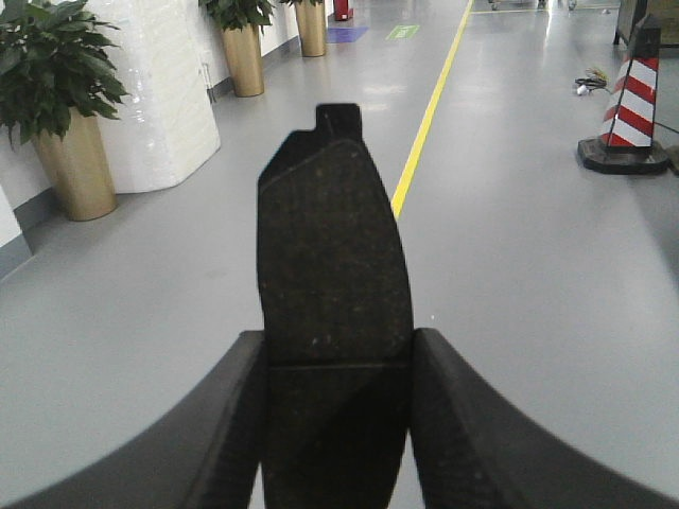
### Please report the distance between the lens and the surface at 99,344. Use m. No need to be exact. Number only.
1.8

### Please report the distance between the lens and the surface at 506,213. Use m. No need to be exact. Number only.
2.3

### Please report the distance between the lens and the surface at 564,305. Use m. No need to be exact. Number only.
1.7

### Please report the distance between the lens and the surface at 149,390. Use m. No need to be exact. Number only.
1.5

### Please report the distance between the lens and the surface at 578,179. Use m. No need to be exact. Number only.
2.5

